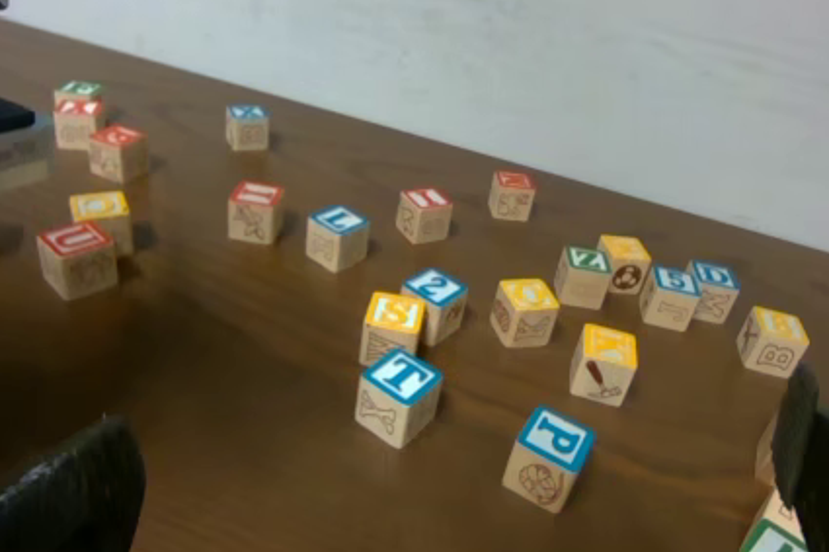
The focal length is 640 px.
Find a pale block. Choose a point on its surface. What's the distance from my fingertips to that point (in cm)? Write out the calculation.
Where the fingertips would meet: pixel (453, 473), depth ≈ 9.5 cm
Pale block: pixel (523, 309), depth ≈ 37.4 cm
Ahead = object depth - fingertip depth = 37.4 - 9.5 = 27.9 cm
Right of the fingertips ≈ 4.1 cm
Down from the fingertips ≈ 0.5 cm
Straight-line distance = √(ahead² + right² + down²) = √(27.9² + 4.1² + 0.5²) = 28.2 cm
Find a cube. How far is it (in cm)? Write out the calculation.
Location: (432, 285)
Opposite edges: (425, 269), (452, 332)
Apparent size = √((452 - 425)² + (332 - 269)²) = 69 px
Actual size ≈ 4.1 cm
Depth = focal length × actual size / apparent size = 640 × 4.1 / 69 = 38.0 cm
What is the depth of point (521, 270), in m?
0.47
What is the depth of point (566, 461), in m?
0.28
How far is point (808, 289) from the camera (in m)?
0.52
